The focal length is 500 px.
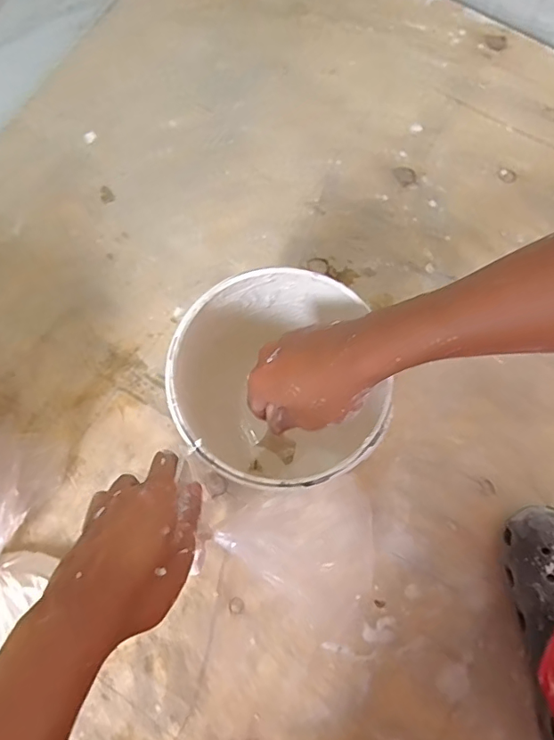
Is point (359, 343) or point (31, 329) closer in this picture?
point (359, 343)

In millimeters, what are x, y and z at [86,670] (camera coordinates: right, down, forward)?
(-102, 161, 270)

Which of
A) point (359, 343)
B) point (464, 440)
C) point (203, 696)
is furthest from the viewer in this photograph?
point (464, 440)

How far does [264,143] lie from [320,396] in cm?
42.8

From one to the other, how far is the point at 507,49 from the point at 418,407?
0.512m

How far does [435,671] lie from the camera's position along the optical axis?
517mm

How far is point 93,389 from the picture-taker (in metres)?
0.589

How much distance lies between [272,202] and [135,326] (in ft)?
0.758

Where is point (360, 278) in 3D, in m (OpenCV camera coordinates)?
(0.102, -0.112, 0.620)

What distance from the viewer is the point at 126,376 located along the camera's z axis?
591mm

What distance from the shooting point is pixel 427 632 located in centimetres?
52.7

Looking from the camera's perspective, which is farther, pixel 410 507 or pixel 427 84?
pixel 427 84

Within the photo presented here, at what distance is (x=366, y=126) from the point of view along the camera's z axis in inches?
26.27

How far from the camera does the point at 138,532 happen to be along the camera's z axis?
32.7cm

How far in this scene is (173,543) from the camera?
331 mm

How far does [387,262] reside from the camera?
627 mm

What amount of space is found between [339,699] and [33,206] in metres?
0.665

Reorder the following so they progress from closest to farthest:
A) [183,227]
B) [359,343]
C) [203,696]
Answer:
[359,343]
[203,696]
[183,227]

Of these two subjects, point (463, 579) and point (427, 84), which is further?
point (427, 84)

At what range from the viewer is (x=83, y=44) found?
70.7 cm

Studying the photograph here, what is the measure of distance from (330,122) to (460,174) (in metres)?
0.181

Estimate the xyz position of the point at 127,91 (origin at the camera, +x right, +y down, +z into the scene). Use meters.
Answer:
(-0.200, -0.373, 0.676)

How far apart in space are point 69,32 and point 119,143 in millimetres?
268
